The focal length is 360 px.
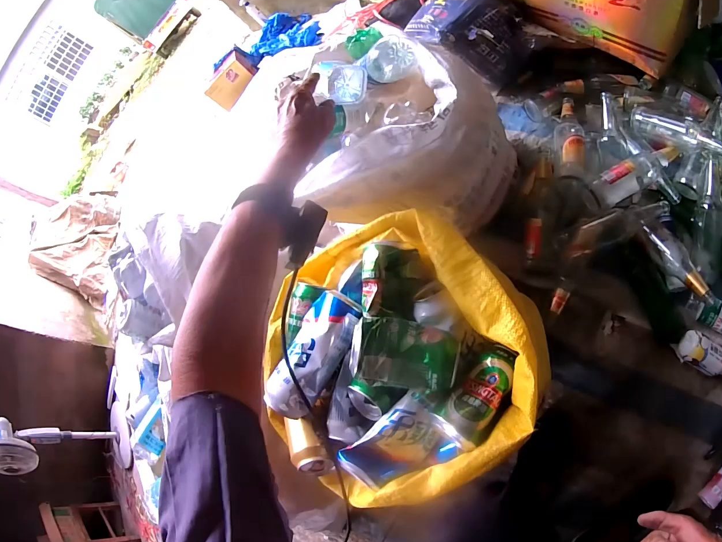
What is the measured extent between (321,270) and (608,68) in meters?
0.909

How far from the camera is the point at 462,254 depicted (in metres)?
0.367

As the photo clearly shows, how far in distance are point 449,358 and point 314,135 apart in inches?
10.93

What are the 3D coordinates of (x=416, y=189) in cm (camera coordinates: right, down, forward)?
(8.0, -12.3, 52.1)

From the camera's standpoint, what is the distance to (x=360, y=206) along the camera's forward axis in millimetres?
527

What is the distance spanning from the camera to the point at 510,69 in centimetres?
73.0

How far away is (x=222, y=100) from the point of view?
1.438 meters

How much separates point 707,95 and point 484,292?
2.821 feet

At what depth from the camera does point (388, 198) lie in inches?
20.48

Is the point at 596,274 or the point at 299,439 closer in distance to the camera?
the point at 299,439

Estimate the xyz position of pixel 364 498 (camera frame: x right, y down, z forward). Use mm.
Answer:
(-10, 271, 371)

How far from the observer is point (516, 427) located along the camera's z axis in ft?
0.961

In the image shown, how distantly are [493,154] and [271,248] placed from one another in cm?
48.0

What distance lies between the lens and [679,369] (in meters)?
0.471

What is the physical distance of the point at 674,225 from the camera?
51.9 cm

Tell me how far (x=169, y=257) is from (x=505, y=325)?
51.9 cm

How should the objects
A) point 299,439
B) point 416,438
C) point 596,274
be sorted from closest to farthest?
point 416,438, point 299,439, point 596,274

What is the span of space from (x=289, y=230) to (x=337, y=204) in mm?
184

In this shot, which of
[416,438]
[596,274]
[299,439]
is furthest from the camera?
[596,274]

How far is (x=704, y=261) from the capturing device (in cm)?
43.4

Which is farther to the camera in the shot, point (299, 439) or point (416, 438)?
point (299, 439)

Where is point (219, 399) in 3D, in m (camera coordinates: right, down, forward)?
(-0.098, 0.081, 0.213)
